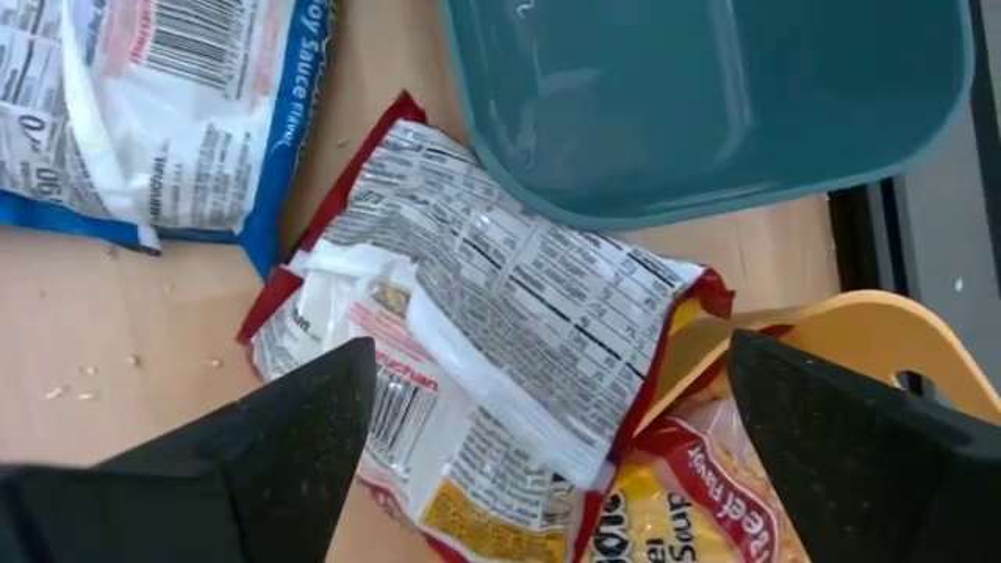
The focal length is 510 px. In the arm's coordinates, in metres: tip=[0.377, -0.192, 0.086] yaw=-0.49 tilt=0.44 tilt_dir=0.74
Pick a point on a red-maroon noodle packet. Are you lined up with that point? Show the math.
Red-maroon noodle packet: at (518, 297)
Spot straight below the gripper: (521, 357)
Offset right in the image ~ -0.001 m
Offset up in the image ~ 0.017 m
Image right, in the arm's axes = (cos(yaw), sin(yaw)) = (cos(-0.49), sin(-0.49)) = (0.882, -0.471)
Image up, in the arm's axes = (-sin(yaw), cos(yaw)) = (0.471, 0.882)
Move = offset right * image right + offset up * image up = -0.001 * (0.882, -0.471) + 0.017 * (0.471, 0.882) = (0.007, 0.015) m
New position = tip + move = (0.377, -0.192) + (0.007, 0.015) = (0.384, -0.177) m
Length of the move = sqrt(0.007**2 + 0.015**2) = 0.017 m
Lined up (within 0.02 m)? 0.017 < 0.02, so yes
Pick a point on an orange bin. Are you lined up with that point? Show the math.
Orange bin: at (892, 338)
Spot straight below the gripper: (521, 357)
Offset right in the image ~ 0.122 m
Offset up in the image ~ 0.004 m
Image right, in the arm's axes = (cos(yaw), sin(yaw)) = (cos(-0.49), sin(-0.49)) = (0.882, -0.471)
Image up, in the arm's axes = (-sin(yaw), cos(yaw)) = (0.471, 0.882)
Move = offset right * image right + offset up * image up = 0.122 * (0.882, -0.471) + 0.004 * (0.471, 0.882) = (0.109, -0.054) m
New position = tip + move = (0.377, -0.192) + (0.109, -0.054) = (0.486, -0.246) m
Length of the move = sqrt(0.109**2 + (-0.054)**2) = 0.122 m
Lined up (within 0.02 m)? 0.122 >= 0.02, so no
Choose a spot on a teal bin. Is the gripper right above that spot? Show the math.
Teal bin: at (704, 94)
Spot straight below the gripper: (521, 357)
Offset right in the image ~ 0.093 m
Offset up in the image ~ 0.106 m
Image right, in the arm's axes = (cos(yaw), sin(yaw)) = (cos(-0.49), sin(-0.49)) = (0.882, -0.471)
Image up, in the arm's axes = (-sin(yaw), cos(yaw)) = (0.471, 0.882)
Move = offset right * image right + offset up * image up = 0.093 * (0.882, -0.471) + 0.106 * (0.471, 0.882) = (0.132, 0.050) m
New position = tip + move = (0.377, -0.192) + (0.132, 0.050) = (0.509, -0.142) m
Length of the move = sqrt(0.132**2 + 0.050**2) = 0.141 m
Lined up (within 0.02 m)? 0.141 >= 0.02, so no
